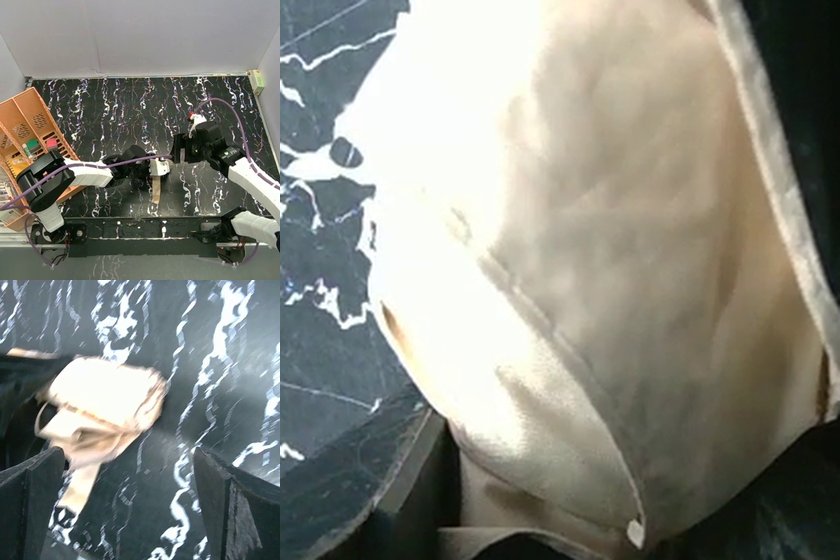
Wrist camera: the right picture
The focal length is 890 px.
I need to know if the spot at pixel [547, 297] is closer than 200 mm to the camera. yes
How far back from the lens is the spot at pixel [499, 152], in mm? 91 mm
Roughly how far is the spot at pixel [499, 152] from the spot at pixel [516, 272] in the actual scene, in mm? 13 mm
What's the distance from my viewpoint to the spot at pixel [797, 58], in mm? 80 mm
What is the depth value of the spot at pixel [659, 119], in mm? 91 mm
